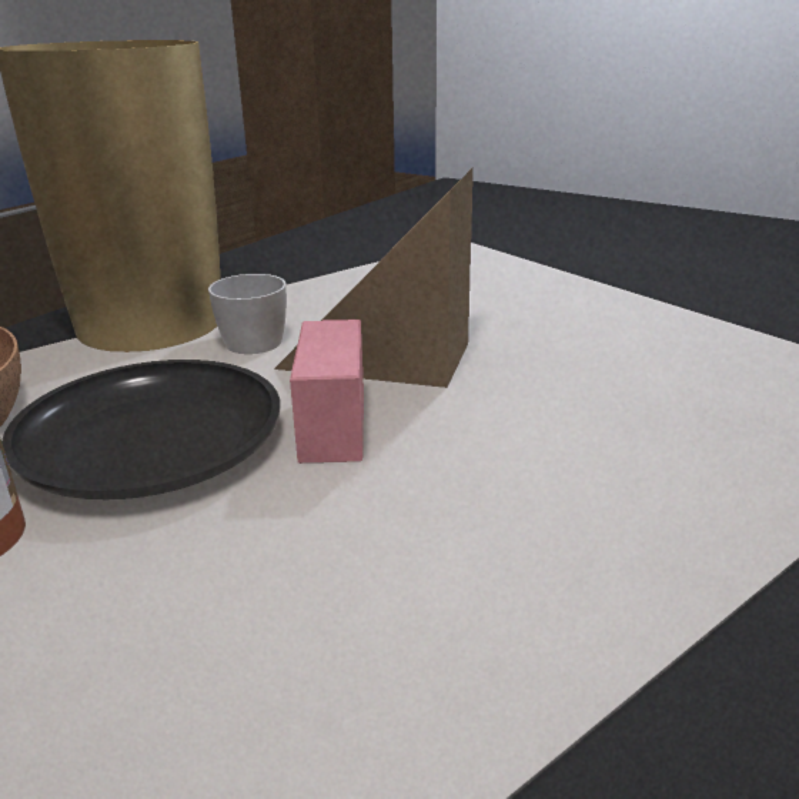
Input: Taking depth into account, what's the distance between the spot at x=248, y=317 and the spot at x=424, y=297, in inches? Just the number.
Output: 4.6
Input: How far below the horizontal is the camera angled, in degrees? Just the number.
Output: 28
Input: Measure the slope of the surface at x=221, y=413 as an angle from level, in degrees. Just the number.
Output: 0
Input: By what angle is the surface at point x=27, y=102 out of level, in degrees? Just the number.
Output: 89
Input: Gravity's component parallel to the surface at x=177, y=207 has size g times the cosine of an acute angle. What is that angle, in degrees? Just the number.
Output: 2
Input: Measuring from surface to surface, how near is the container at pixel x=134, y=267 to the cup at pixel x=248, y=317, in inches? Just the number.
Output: 0.4
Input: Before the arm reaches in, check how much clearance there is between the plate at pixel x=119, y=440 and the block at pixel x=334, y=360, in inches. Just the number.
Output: 0.4
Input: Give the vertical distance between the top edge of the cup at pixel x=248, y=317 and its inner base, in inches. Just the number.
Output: 1.4
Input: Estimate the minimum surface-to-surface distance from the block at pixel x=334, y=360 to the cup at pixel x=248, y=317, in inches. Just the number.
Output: 2.6
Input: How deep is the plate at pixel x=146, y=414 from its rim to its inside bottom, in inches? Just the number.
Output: 0.5
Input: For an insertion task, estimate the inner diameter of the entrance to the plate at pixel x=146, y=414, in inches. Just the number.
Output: 4.8
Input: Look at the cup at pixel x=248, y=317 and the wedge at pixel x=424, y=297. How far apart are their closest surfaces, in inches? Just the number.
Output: 0.4
